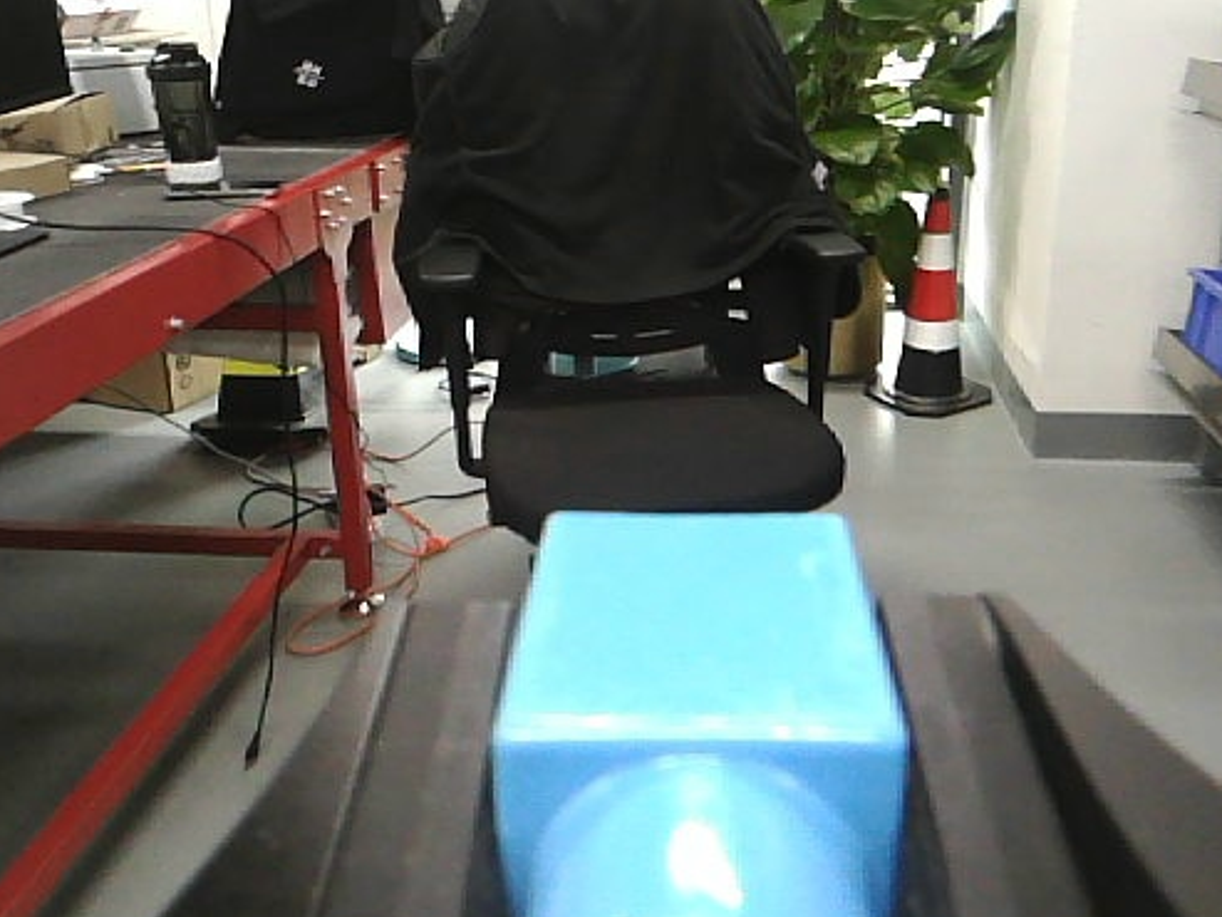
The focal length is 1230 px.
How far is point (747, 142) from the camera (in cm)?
182.3
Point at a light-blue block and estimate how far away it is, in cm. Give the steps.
Pixel: (695, 717)
Edges: (492, 750), (910, 750)
Size in the image = 910 - 492 = 418 px
Physical size ~ 2.9 cm
Depth = focal length * physical size / size in the image = 1230 * 2.9 / 418 = 8.5 cm
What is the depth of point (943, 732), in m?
0.09
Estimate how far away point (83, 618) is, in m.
2.20
